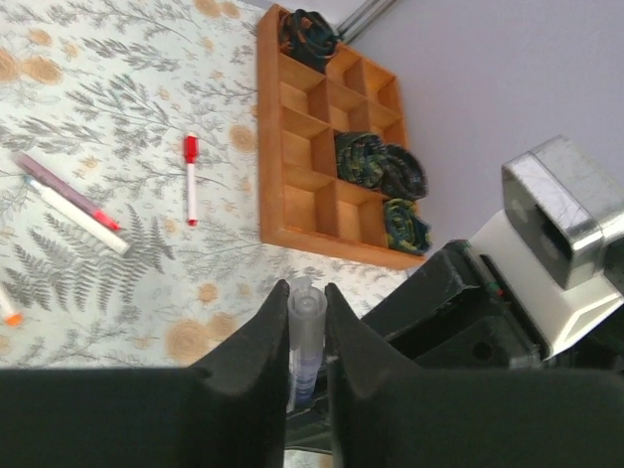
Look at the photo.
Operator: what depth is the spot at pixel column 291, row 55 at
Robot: approximately 0.592 meters
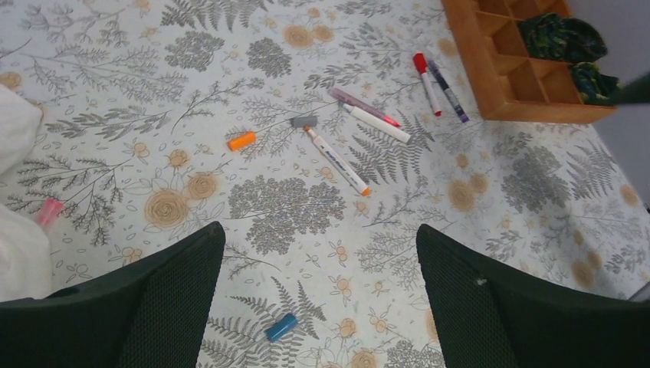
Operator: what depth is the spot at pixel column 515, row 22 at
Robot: approximately 0.559 meters
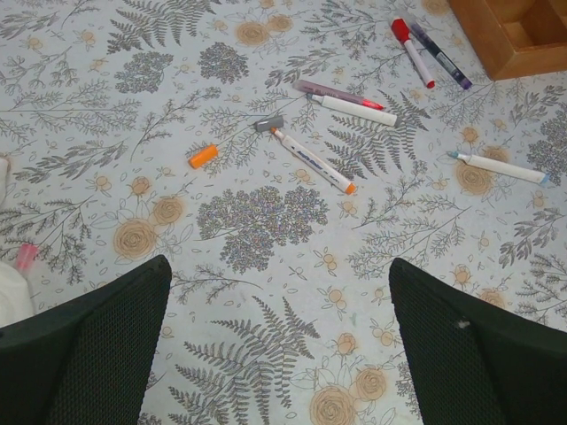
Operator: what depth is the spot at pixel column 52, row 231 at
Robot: approximately 0.358 meters
